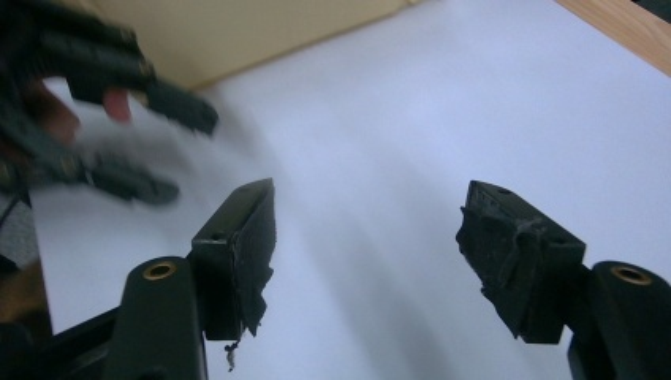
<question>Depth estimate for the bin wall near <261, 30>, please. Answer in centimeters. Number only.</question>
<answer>29.1</answer>
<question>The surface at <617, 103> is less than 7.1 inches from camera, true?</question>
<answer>No.</answer>
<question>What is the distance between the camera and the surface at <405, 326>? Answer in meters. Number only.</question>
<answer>0.212</answer>
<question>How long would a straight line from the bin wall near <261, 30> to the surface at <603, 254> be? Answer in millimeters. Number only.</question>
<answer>306</answer>
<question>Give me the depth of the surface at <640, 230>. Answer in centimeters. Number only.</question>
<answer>23.3</answer>
